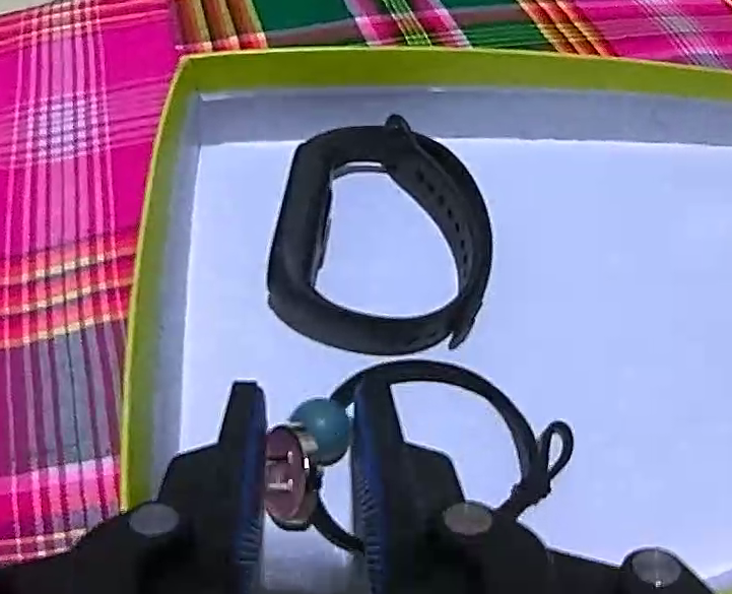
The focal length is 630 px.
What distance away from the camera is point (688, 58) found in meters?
0.243

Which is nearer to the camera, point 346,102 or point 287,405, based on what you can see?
point 287,405

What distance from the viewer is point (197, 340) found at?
147mm

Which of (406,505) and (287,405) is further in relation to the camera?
(287,405)

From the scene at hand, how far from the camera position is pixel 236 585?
0.218ft

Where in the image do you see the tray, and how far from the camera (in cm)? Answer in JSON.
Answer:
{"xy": [151, 253], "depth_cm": 12.7}

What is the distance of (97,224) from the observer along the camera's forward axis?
16.3cm

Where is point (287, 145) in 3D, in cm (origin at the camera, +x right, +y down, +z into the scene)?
(-2.3, -4.5, 18.2)

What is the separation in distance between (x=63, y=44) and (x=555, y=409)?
0.686ft

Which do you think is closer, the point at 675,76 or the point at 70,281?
the point at 70,281

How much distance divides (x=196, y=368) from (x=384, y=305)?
0.161 feet

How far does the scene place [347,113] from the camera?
0.177 m

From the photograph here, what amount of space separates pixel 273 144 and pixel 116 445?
3.88 inches

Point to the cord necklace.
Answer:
(504,415)

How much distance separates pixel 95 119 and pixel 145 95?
1.9cm

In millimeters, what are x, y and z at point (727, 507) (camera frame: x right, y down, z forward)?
(94, 56, 135)

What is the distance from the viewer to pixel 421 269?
165mm

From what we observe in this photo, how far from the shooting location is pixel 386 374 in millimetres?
146

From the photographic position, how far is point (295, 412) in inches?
5.09
